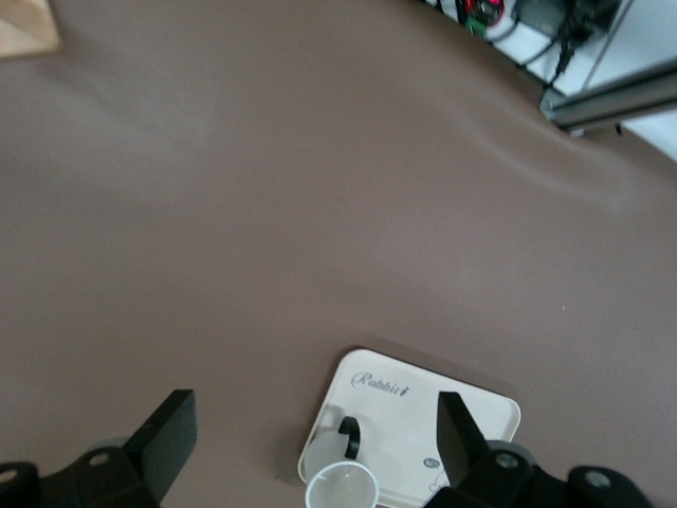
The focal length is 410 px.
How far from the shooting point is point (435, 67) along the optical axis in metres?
0.556

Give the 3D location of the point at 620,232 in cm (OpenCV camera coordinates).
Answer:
(43.7, -4.1, 63.7)

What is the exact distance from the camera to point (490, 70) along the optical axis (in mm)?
569

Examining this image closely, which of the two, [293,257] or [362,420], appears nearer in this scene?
[293,257]

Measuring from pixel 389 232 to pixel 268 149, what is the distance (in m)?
0.199

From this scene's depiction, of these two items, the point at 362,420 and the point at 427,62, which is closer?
the point at 427,62

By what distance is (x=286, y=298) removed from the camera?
567mm

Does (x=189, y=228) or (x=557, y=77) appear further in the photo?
(x=557, y=77)

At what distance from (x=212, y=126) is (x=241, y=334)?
27.9 cm

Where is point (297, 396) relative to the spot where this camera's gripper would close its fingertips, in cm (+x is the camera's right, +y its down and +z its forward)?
(-5.3, 13.6, 42.5)

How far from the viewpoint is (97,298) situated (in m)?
0.527

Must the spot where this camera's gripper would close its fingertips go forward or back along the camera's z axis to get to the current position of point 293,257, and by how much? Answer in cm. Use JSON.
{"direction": "forward", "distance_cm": 39.7}

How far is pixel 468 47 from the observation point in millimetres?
559

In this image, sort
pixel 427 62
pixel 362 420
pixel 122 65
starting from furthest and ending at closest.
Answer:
pixel 362 420
pixel 427 62
pixel 122 65

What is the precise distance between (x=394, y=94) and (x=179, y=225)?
0.335m

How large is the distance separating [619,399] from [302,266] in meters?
0.579

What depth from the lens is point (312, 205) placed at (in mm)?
556

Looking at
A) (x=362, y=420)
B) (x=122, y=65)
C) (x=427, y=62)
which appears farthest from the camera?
(x=362, y=420)

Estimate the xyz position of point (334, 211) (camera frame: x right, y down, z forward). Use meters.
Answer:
(-0.010, -0.065, 0.562)

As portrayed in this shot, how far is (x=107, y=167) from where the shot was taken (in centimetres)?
50.8

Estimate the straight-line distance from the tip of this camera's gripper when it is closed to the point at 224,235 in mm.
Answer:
416

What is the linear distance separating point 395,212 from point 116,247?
37.0 centimetres

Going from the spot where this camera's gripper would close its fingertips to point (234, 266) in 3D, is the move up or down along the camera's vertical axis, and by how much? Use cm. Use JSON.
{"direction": "up", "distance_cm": 5.2}

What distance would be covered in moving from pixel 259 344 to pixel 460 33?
50.9 centimetres

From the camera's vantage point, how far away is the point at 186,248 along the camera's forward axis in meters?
0.537

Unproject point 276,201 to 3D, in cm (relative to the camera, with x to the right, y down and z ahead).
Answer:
(-8.7, -7.6, 54.7)

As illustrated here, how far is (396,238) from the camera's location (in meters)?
0.581
